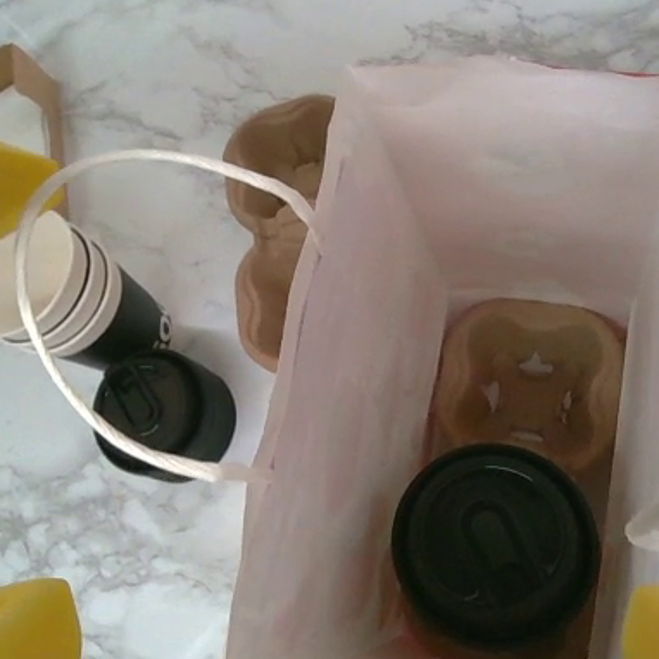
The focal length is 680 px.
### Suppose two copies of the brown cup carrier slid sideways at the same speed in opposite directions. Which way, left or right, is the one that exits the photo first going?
right

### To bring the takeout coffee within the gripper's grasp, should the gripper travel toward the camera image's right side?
yes

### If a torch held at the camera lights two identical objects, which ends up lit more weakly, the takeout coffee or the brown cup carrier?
the brown cup carrier

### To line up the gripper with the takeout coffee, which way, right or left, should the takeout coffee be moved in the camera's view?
left

